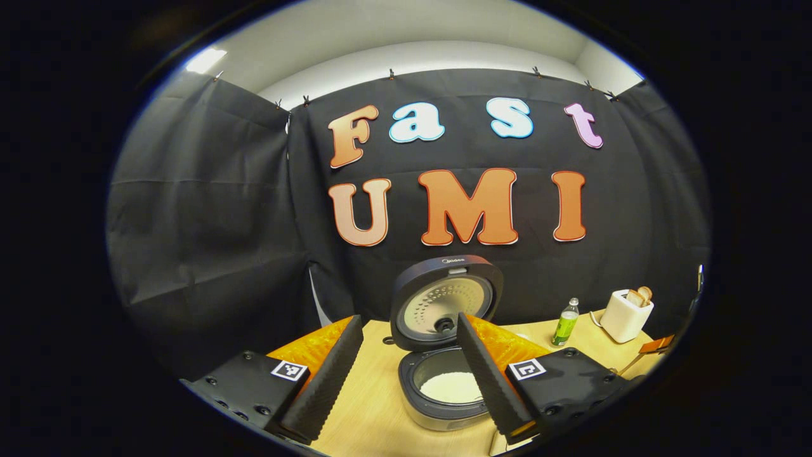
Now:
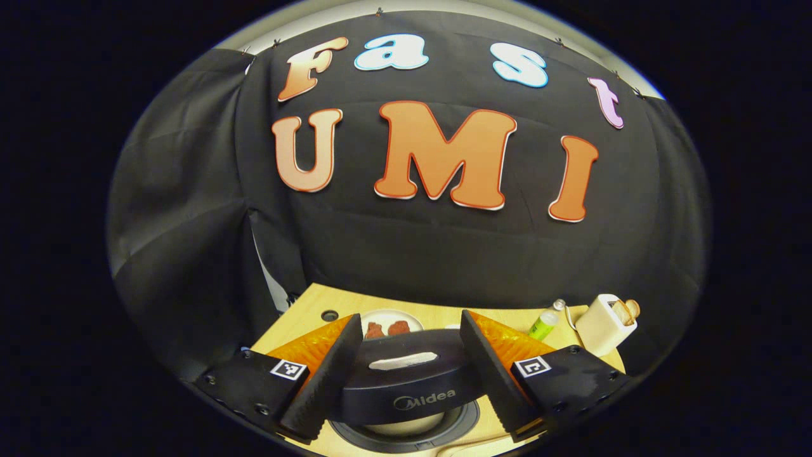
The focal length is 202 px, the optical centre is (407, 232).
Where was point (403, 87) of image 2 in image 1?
[431, 157]
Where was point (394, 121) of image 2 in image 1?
[430, 187]
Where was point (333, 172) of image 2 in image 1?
[387, 230]
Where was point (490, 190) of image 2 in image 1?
[506, 229]
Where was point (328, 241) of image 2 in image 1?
[385, 284]
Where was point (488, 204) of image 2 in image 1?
[506, 240]
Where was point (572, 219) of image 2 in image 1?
[575, 238]
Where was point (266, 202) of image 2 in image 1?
[323, 255]
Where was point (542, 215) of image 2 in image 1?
[550, 240]
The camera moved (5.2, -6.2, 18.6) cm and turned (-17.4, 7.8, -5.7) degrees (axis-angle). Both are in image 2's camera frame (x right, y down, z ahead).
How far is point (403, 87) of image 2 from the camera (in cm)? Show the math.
In image 1: (431, 157)
Lens distortion: too large to triangulate
Depth by eye ≈ 41.6 cm
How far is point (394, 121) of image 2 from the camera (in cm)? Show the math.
In image 1: (430, 187)
Lens distortion: too large to triangulate
Depth by eye ≈ 46.1 cm
